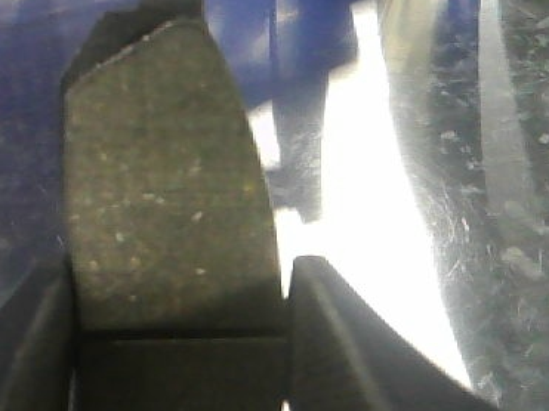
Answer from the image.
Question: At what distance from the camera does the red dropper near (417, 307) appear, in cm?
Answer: No red dropper visible

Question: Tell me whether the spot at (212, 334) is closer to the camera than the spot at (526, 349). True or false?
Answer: True

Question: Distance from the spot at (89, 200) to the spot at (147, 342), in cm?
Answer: Around 2.3 centimeters

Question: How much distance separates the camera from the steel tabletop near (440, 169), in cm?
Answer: Around 48.9 centimeters

